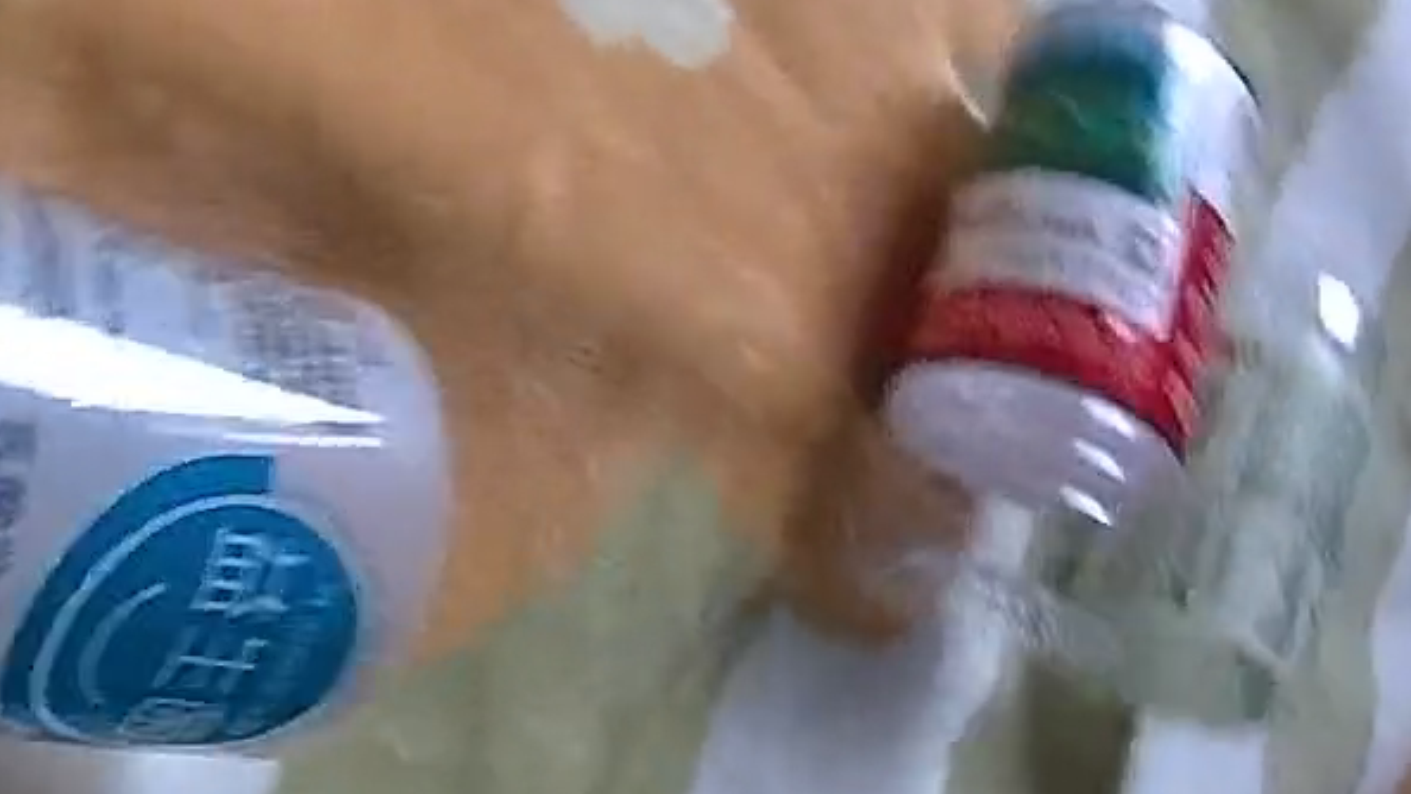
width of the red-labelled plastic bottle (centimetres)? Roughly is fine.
6 cm.
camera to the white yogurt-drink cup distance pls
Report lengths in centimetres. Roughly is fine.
12 cm.
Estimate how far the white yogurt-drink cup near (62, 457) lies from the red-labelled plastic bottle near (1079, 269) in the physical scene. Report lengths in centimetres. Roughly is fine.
19 cm.
